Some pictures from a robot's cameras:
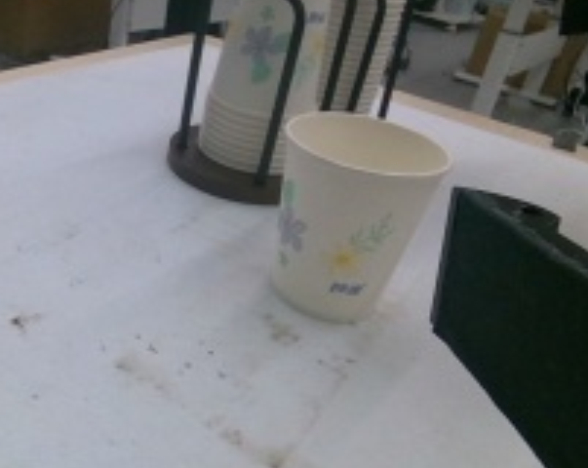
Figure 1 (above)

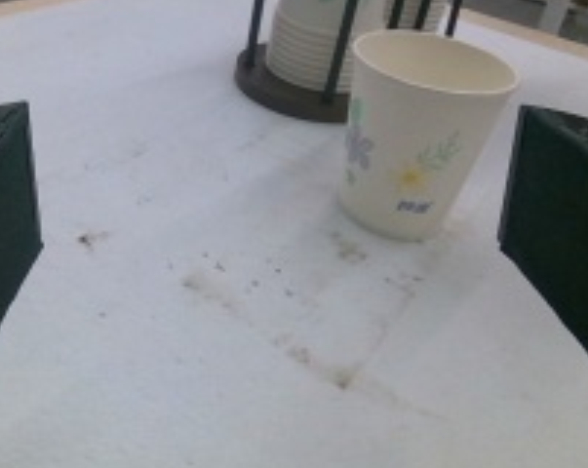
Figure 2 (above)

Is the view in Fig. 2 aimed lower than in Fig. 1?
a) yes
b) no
a)
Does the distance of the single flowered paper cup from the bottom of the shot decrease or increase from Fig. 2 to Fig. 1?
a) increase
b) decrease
b)
